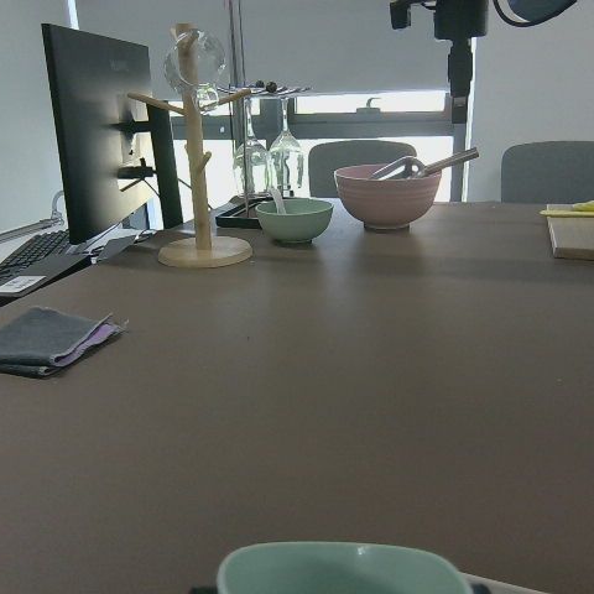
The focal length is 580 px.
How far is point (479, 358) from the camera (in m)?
0.552
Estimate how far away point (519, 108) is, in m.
2.125
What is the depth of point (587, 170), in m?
2.010
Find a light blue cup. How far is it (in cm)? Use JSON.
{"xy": [270, 568], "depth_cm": 18.4}
